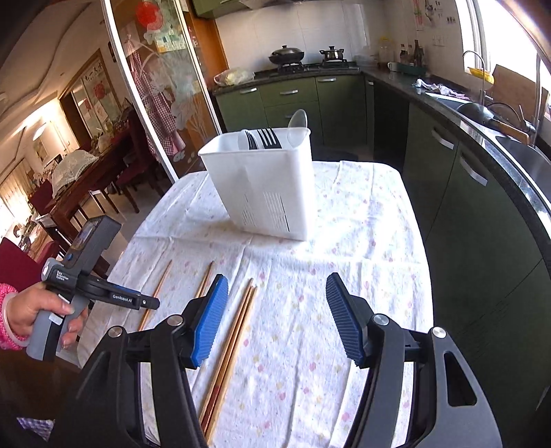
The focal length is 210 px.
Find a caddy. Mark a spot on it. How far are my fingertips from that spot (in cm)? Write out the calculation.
Where the fingertips would meet: pixel (275, 286), depth ≈ 12.9 cm
Caddy: pixel (265, 193), depth ≈ 27.2 cm
Ahead = object depth − fingertip depth = 27.2 − 12.9 = 14.3 cm
Right of the fingertips ≈ -1.1 cm
Down from the fingertips ≈ -8.1 cm
Straight-line distance = √(ahead² + right² + down²) = √(14.3² + (-1.1)² + (-8.1)²) = 16.5 cm
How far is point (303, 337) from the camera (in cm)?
22.6
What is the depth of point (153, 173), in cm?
170.4
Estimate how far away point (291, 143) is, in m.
0.26
